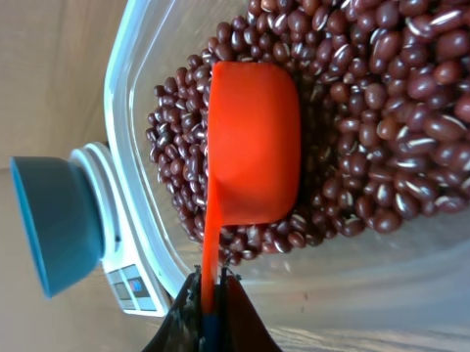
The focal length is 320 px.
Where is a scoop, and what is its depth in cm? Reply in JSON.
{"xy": [254, 131], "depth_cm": 9.8}
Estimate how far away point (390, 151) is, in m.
0.090
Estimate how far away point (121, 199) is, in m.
0.340
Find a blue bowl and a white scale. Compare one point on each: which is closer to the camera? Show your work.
Blue bowl: pixel (53, 191), depth: about 31.3 cm
White scale: pixel (142, 297), depth: about 35.6 cm
Depths: 31.3 < 35.6
Answer: blue bowl
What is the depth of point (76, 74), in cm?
45.1
